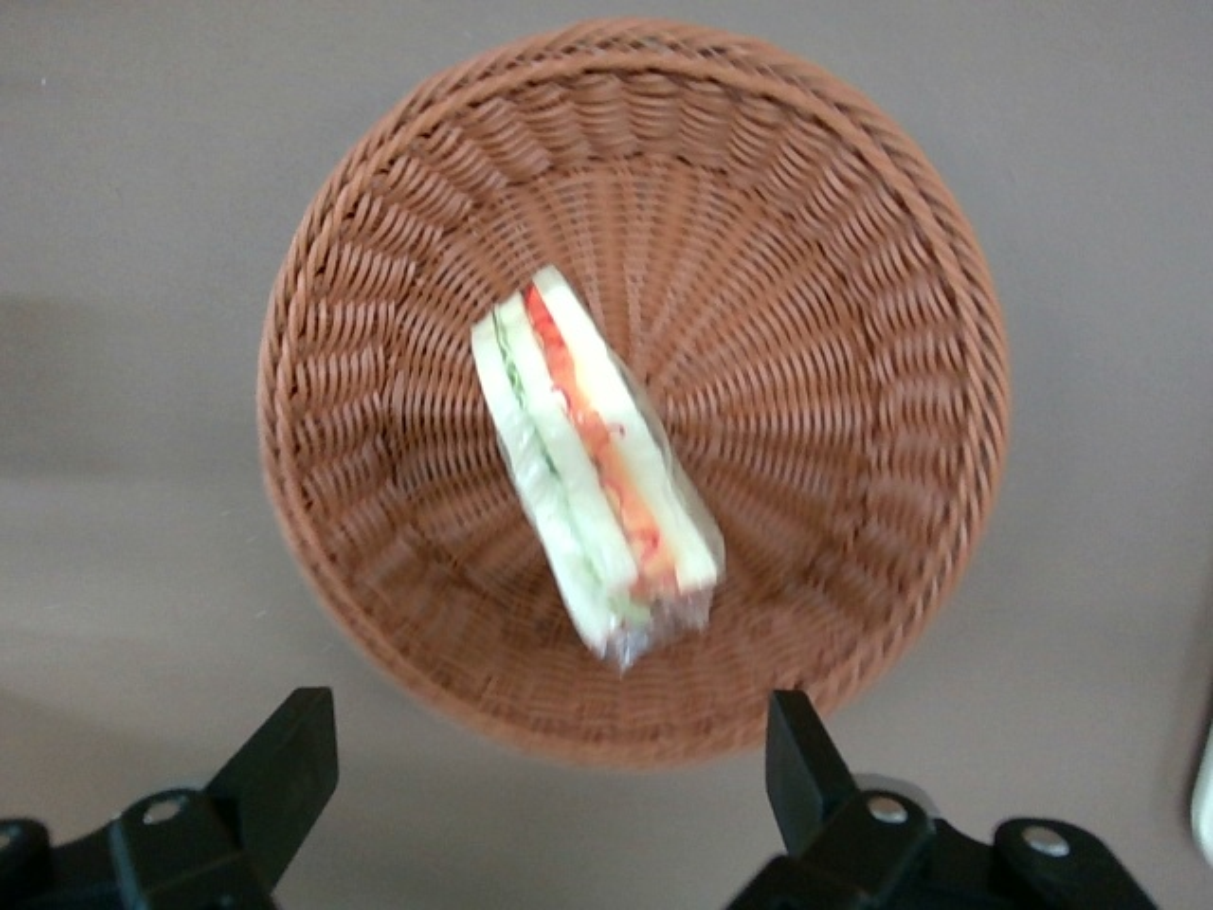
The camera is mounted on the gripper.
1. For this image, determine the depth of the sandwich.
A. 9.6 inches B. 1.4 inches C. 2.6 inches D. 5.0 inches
A
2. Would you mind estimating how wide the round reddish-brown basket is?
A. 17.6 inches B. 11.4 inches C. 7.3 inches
B
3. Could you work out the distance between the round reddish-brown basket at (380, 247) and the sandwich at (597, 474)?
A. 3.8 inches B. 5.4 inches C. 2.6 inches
B
